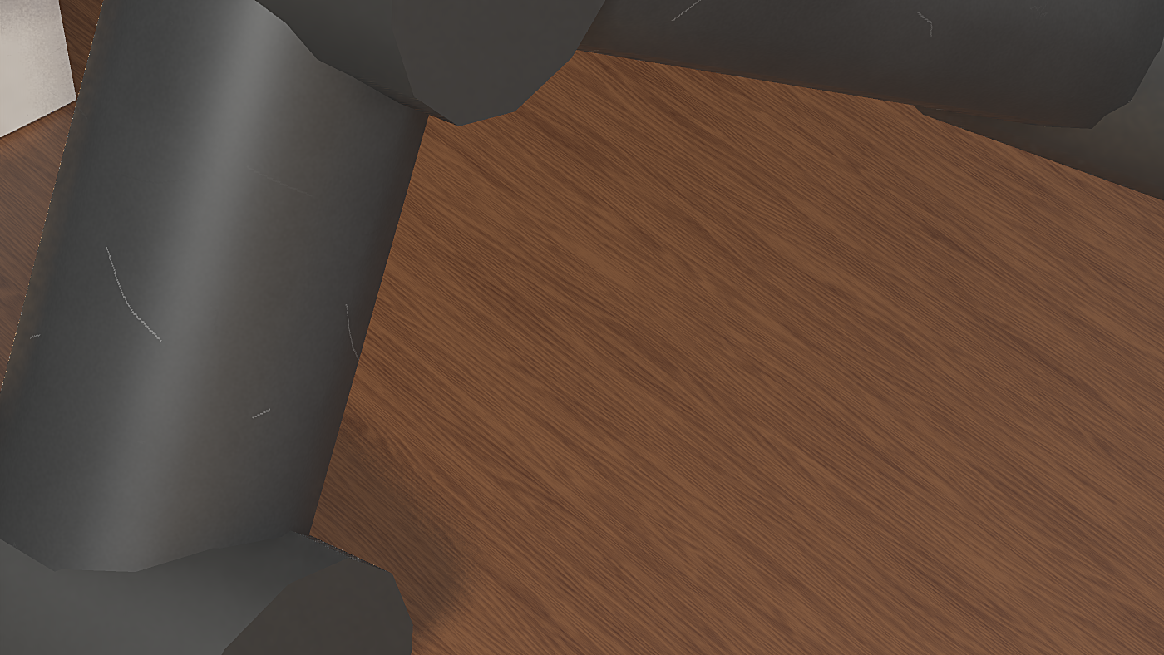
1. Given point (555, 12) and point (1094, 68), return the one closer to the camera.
Should be point (555, 12).
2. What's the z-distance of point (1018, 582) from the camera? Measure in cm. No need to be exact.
Approximately 211 centimetres.
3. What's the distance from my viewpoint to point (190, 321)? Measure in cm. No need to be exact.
Depth: 55 centimetres.
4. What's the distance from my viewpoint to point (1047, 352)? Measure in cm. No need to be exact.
Depth: 227 centimetres.
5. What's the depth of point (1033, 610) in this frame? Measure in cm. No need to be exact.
209 centimetres, roughly.
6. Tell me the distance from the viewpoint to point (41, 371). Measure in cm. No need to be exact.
I'd say 56 centimetres.
